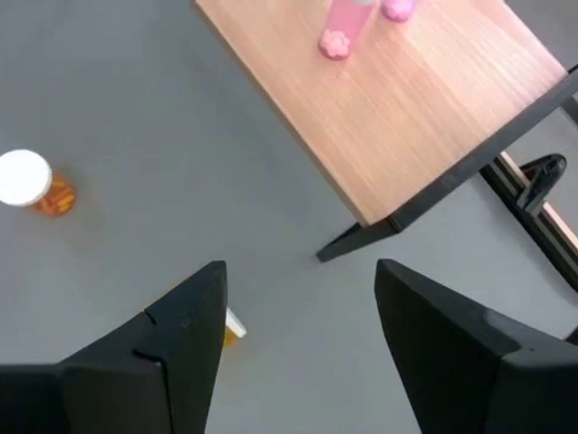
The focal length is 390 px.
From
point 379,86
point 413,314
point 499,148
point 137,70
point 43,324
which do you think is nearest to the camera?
point 413,314

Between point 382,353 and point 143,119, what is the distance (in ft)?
1.079

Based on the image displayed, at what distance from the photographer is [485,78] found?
0.279 m

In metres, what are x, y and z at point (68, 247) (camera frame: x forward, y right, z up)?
(0.358, -0.207, -0.029)

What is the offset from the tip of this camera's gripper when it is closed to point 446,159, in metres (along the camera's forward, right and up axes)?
(0.152, 0.097, 0.056)

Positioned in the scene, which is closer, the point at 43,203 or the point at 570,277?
the point at 43,203

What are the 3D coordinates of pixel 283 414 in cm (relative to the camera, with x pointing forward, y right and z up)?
(34.9, -0.5, -17.5)

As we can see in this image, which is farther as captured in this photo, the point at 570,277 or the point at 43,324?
the point at 570,277

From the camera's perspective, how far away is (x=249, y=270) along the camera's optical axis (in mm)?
374

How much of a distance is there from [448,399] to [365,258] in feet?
1.045

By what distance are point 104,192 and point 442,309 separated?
0.365m

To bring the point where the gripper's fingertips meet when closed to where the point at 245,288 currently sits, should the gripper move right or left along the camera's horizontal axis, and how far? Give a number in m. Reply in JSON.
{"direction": "left", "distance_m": 0.048}

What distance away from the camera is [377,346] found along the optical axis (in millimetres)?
374

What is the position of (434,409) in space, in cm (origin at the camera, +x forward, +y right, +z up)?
(8.2, 3.0, -4.0)

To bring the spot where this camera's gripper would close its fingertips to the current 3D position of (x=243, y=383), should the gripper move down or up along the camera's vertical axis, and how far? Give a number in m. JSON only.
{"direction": "down", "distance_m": 0.131}

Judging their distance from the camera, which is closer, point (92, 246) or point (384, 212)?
point (384, 212)

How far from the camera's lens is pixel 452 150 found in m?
0.263

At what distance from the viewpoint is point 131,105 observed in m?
0.397

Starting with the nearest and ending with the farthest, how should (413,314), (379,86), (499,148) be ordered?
(413,314), (499,148), (379,86)

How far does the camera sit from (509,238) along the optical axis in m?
0.418

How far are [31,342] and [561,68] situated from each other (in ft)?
1.581

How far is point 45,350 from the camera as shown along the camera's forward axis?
33.6cm

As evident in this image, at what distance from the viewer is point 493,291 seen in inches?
15.82

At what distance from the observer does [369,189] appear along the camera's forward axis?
249 mm

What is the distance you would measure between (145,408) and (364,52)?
26.9 cm

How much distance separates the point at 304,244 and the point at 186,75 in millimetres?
218

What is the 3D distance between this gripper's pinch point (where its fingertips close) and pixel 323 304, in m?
0.276
